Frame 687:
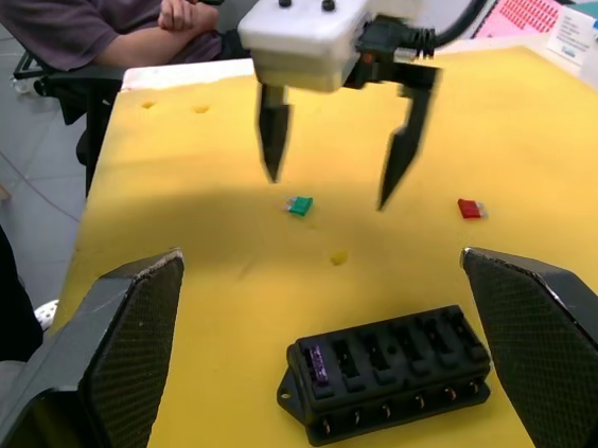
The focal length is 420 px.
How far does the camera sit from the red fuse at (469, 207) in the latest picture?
Looks like 31.6 cm.

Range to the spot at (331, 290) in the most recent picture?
Around 26.3 cm.

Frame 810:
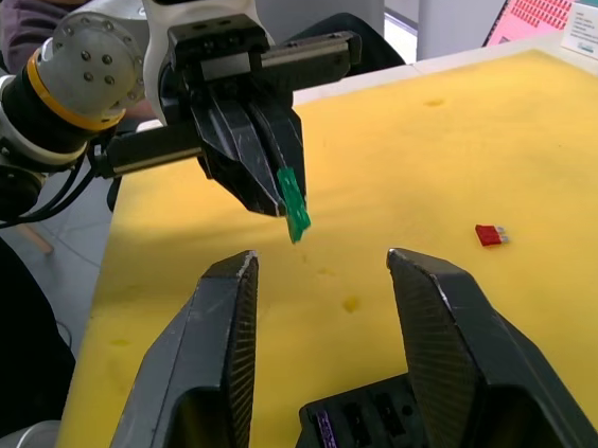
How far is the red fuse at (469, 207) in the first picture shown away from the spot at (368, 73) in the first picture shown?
I get 15.8 cm.

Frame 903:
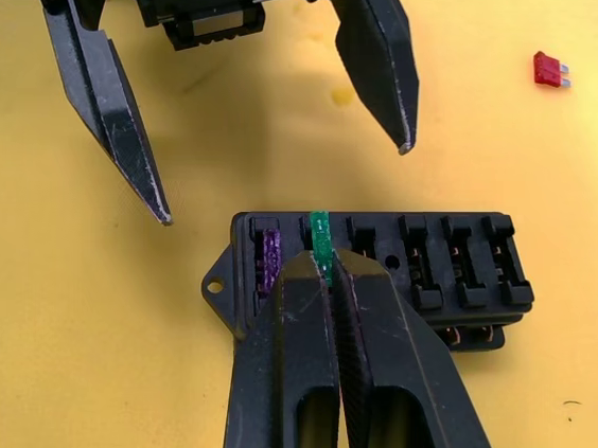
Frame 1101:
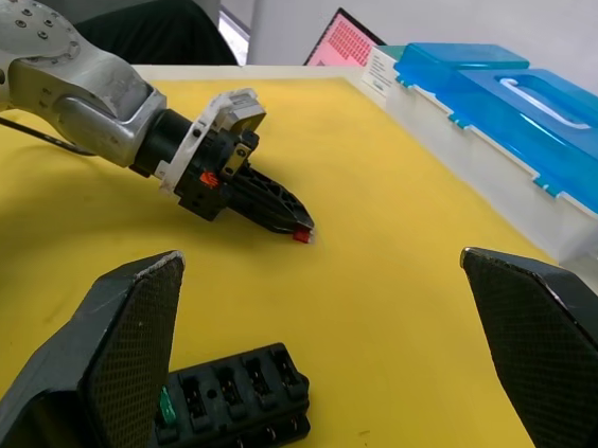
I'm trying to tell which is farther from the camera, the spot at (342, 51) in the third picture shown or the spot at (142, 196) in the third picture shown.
That's the spot at (342, 51) in the third picture shown.

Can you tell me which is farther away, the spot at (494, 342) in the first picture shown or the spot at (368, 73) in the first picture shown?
The spot at (368, 73) in the first picture shown is farther.

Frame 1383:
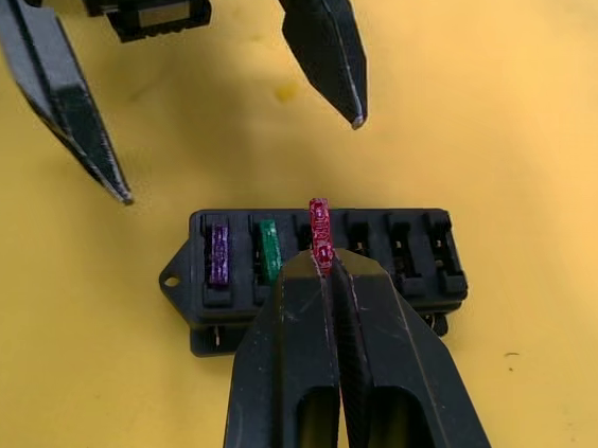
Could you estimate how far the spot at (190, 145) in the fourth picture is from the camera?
Approximately 27.8 cm.

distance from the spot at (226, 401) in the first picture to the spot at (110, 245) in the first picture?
Somewhere around 14.8 cm.

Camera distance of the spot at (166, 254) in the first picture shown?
The camera is 9.6 cm from the spot at (166, 254) in the first picture shown.

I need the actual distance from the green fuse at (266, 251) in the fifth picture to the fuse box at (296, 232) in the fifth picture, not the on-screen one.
Estimated: 1.4 cm.

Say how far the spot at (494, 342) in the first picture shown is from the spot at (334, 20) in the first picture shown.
That's roughly 13.0 cm.

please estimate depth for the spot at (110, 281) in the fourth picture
That's 7.5 cm.

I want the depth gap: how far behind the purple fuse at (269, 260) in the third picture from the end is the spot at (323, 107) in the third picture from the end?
About 5.9 cm further away.

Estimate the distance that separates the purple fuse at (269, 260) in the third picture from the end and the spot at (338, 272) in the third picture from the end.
Best guess: 4.1 cm.

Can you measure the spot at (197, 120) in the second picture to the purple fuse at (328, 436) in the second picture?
Looks like 14.2 cm.

